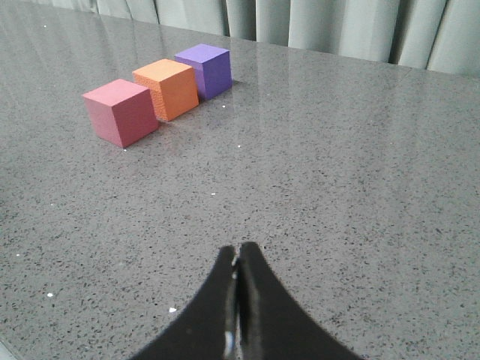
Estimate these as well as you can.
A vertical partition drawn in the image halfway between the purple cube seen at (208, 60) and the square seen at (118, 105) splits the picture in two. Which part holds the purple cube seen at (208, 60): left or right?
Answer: right
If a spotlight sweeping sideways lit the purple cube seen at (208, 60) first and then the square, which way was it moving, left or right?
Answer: left
